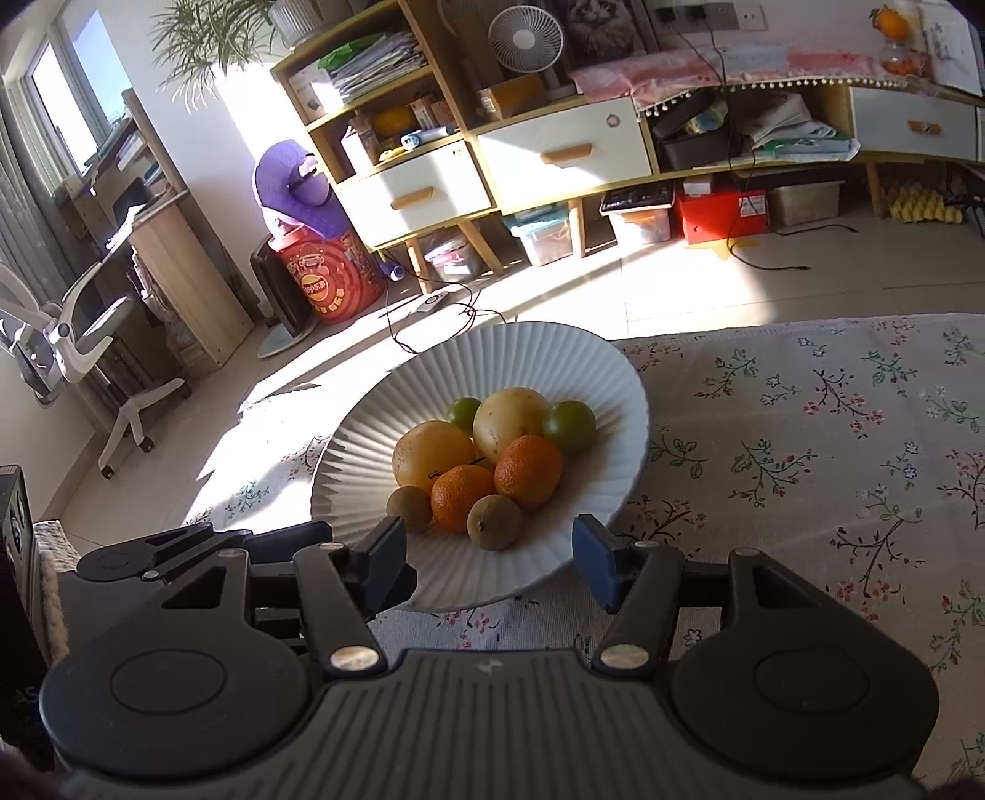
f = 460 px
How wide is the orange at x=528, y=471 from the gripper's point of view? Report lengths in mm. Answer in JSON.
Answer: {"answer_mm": 30}
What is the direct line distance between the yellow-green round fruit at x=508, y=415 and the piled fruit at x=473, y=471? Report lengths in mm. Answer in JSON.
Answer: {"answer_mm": 37}
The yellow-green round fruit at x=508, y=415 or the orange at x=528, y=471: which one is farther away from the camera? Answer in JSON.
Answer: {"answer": "yellow-green round fruit"}
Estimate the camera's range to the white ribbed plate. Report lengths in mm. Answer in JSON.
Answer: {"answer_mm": 282}
